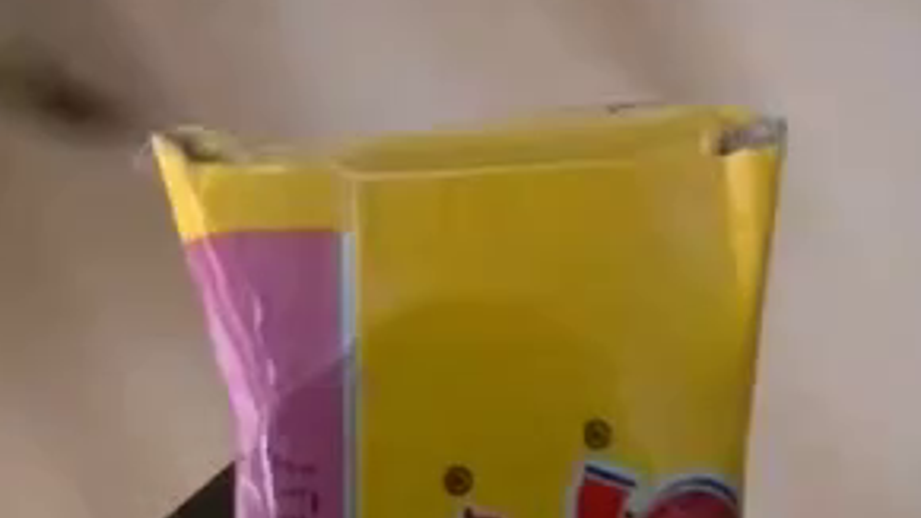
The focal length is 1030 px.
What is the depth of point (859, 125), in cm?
29.4
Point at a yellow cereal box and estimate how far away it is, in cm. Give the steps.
Position in the image: (557, 487)
Edge pixels: (236, 487), (741, 487)
Apparent span = 741 − 236 = 505 px
Physical span ≈ 3.2 cm
Distance from the camera = focal length × physical span ÷ apparent span = 1030 × 3.2 ÷ 505 = 6.5 cm
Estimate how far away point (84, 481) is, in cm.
34.7
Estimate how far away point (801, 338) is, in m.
0.293
